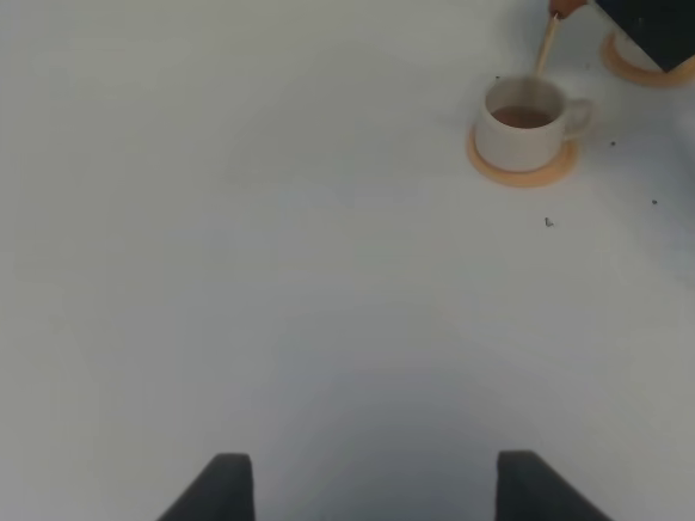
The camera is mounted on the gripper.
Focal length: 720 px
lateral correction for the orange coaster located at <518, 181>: right
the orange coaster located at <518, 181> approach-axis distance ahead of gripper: 25.7 centimeters
